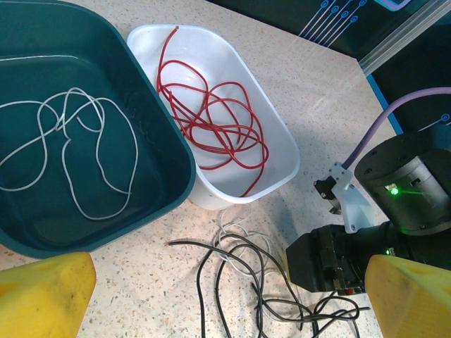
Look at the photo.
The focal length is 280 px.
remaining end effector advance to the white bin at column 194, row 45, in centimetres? 36.2 centimetres.
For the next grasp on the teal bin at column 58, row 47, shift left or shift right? Left.
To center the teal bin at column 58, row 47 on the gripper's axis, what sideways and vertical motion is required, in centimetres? Left by 19.4 centimetres, up by 5.6 centimetres.
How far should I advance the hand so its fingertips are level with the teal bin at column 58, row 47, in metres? 0.264 metres.
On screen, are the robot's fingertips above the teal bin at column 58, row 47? No.
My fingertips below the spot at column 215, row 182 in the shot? Yes.
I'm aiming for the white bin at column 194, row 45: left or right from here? Left.
